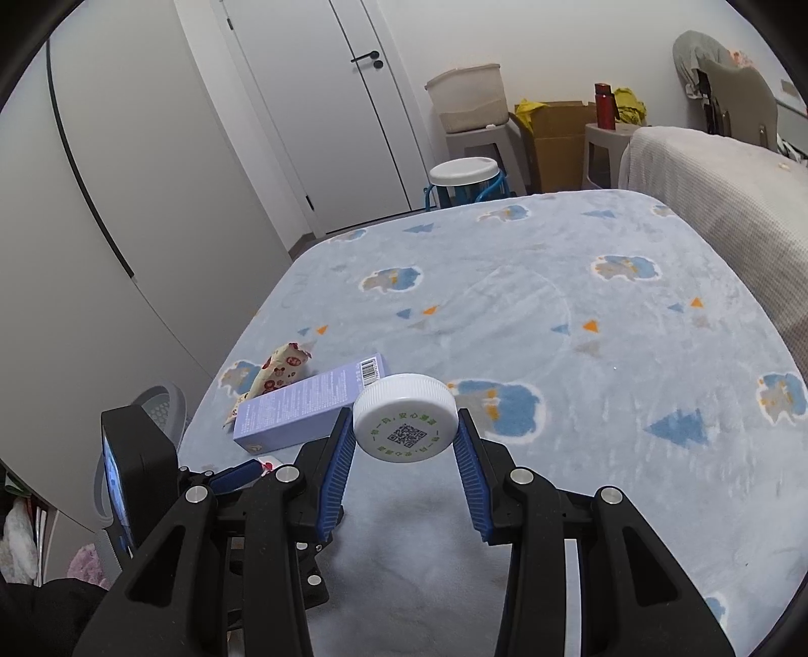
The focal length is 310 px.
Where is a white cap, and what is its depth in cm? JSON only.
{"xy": [404, 417], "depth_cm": 10.3}
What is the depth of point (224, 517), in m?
0.061
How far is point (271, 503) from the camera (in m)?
0.064
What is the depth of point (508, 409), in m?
0.217
